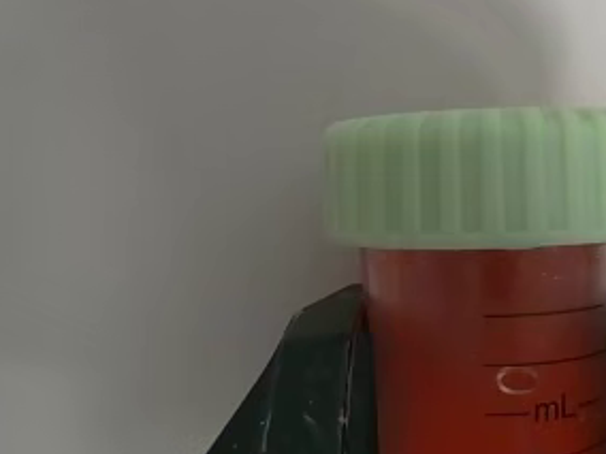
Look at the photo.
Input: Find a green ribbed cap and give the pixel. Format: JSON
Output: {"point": [491, 182]}
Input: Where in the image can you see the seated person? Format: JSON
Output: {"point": null}
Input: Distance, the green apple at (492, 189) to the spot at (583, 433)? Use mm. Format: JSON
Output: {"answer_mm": null}
